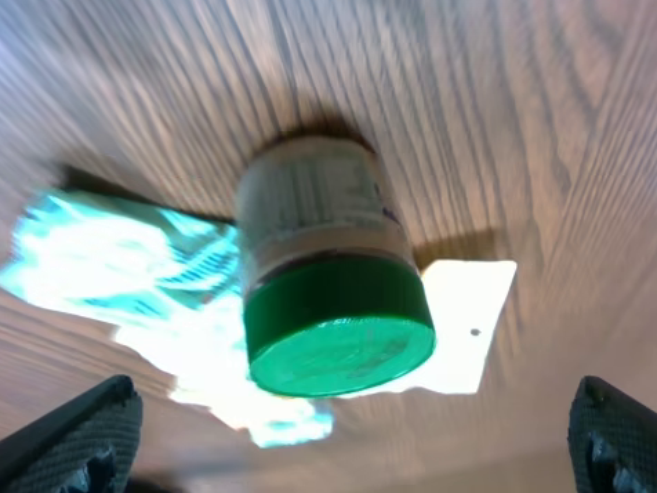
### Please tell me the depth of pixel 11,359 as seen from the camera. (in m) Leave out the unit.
0.286

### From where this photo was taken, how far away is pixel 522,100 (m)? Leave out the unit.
0.182

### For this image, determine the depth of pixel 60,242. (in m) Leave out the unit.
0.184

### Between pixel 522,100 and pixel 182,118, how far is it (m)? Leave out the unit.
0.135

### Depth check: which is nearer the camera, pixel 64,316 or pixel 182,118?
pixel 182,118

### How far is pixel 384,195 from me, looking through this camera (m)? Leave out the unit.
0.173

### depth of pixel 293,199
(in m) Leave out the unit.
0.159

